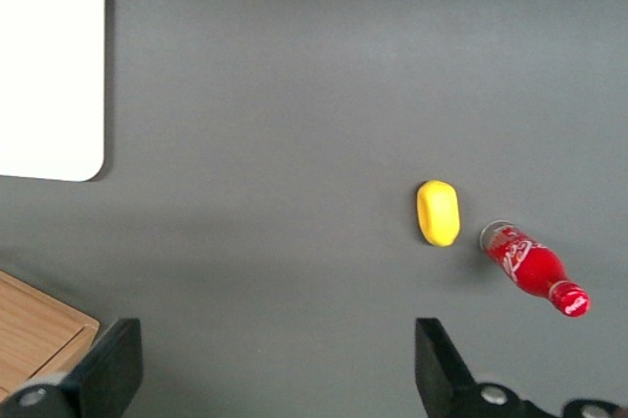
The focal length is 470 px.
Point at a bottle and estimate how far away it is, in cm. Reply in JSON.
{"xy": [528, 263], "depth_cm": 47.4}
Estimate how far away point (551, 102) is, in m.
0.57
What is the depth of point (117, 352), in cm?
12.5
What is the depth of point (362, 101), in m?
0.57
